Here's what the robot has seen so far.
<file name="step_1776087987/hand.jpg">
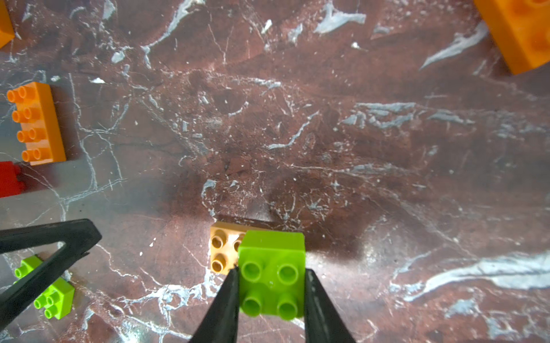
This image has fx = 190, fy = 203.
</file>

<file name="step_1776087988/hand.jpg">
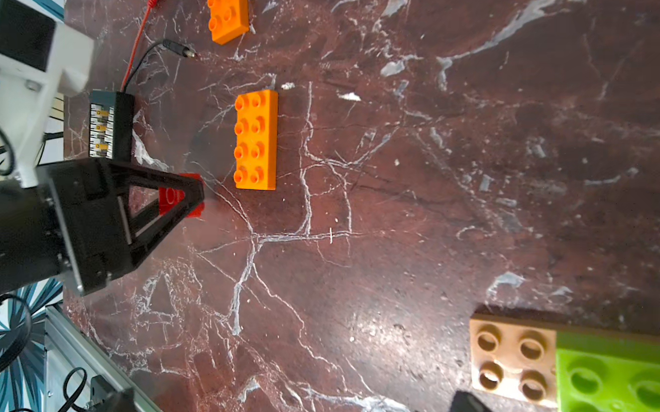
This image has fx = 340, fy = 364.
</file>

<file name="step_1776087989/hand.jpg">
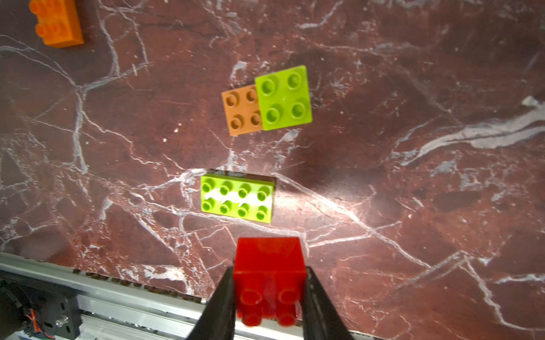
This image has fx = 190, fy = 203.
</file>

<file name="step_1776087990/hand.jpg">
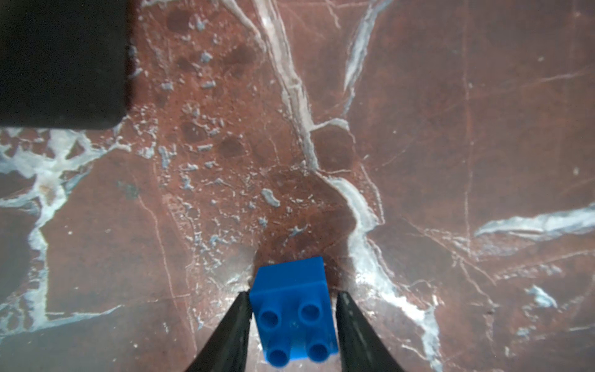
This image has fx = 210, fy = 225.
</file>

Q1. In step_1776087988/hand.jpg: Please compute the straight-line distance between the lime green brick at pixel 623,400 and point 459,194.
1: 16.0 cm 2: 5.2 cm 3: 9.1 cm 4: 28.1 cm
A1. 3

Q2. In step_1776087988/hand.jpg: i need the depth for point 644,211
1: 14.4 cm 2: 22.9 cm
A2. 1

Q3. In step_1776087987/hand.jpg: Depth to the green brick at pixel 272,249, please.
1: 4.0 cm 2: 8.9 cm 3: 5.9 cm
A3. 2

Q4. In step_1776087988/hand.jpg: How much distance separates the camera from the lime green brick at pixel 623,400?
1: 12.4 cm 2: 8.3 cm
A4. 1

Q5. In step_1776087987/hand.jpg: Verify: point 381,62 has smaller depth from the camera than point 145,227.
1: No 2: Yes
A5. 2

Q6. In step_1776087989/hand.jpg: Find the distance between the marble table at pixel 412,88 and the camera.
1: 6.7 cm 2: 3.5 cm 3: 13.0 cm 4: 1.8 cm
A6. 3

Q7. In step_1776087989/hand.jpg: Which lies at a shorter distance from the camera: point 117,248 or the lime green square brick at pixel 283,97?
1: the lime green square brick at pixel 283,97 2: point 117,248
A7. 1

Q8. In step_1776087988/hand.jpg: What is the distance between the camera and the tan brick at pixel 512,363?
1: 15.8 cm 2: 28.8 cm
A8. 1

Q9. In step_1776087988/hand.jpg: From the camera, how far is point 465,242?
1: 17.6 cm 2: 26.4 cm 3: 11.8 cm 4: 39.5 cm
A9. 1

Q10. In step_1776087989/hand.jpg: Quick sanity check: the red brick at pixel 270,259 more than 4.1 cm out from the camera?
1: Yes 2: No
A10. 1

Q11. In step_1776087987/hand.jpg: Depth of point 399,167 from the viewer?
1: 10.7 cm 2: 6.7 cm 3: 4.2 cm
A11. 1

